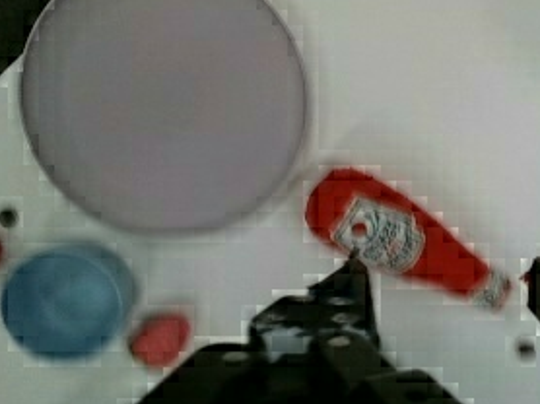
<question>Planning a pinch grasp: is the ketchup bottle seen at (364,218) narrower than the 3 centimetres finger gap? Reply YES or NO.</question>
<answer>NO</answer>
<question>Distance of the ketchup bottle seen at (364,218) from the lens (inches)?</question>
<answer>It's roughly 20.1 inches from the lens.</answer>
